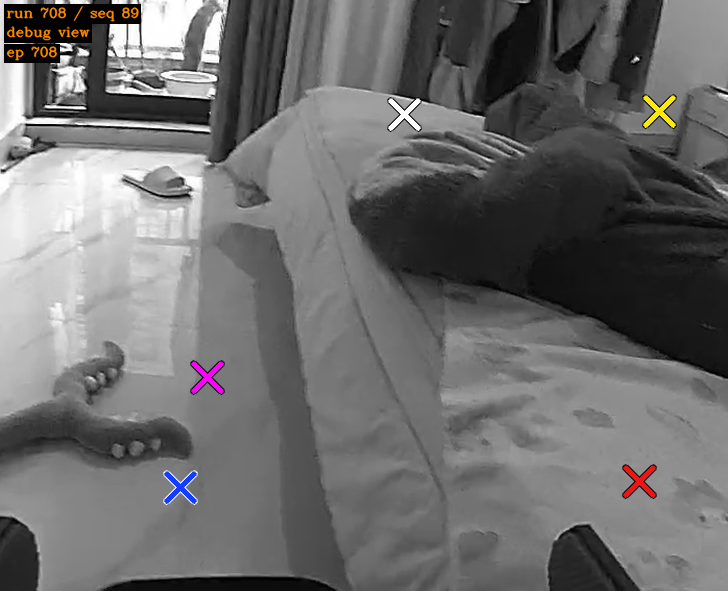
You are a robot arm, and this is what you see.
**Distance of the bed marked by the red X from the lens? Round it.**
About 38 centimetres from the camera.

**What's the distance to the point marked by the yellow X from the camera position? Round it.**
The point marked by the yellow X sits about 247 centimetres away.

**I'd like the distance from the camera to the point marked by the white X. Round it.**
Approximately 128 centimetres.

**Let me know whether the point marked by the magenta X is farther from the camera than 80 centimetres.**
Yes.

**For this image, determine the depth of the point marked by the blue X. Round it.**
It's roughly 87 centimetres from the lens.

